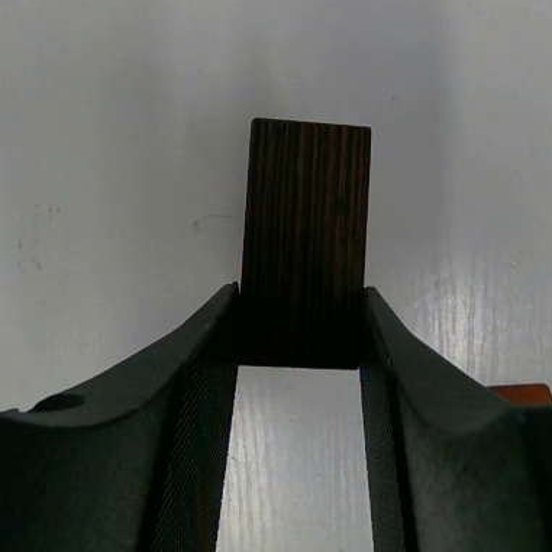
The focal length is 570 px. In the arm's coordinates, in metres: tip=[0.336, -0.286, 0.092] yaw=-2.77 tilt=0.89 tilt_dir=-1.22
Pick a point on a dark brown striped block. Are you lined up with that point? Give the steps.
Dark brown striped block: pixel (303, 262)
Going straight down, the gripper lands at: (299, 298)
Offset right in the picture ≈ 0.002 m
Offset up in the picture ≈ 0.010 m
Picture right, in the arm's axes = (cos(yaw), sin(yaw)) = (cos(-2.77), sin(-2.77)) = (-0.932, -0.363)
Picture up, in the arm's axes = (-sin(yaw), cos(yaw)) = (0.363, -0.932)
Move = offset right * picture right + offset up * picture up = 0.002 * (-0.932, -0.363) + 0.010 * (0.363, -0.932) = (0.002, -0.010) m
Goal = tip + move = (0.336, -0.286) + (0.002, -0.010) = (0.338, -0.296) m
Length of the move = sqrt(0.002^2 + (-0.010)^2) = 0.010 m
Lined up (within 0.02 m)? 0.010 < 0.02, so yes
